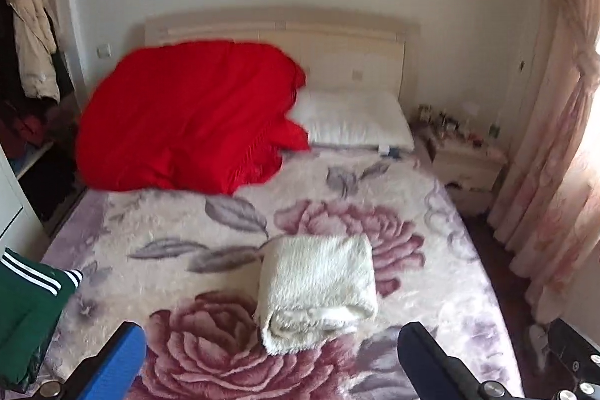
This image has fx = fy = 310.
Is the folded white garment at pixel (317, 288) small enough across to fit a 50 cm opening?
Yes.
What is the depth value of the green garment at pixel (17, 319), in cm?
50.4
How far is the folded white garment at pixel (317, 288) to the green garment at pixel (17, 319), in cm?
67.4
